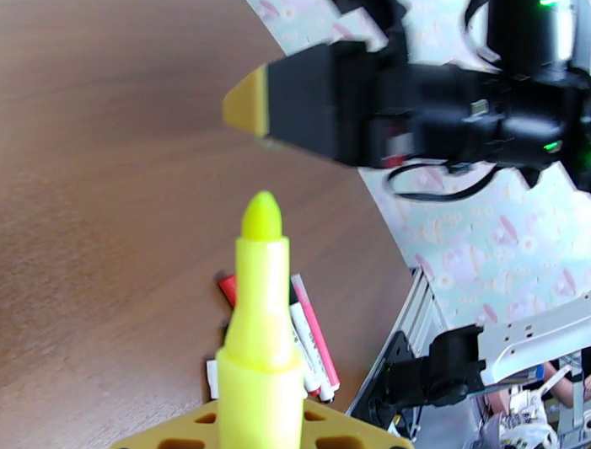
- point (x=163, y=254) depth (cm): 27.2
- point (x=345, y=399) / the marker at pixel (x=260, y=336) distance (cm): 36.2
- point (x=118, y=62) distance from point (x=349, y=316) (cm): 40.0
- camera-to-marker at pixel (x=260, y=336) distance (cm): 5.9
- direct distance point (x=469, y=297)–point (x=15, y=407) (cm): 74.2
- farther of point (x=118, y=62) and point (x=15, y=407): point (x=118, y=62)
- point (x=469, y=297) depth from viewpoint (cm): 65.8
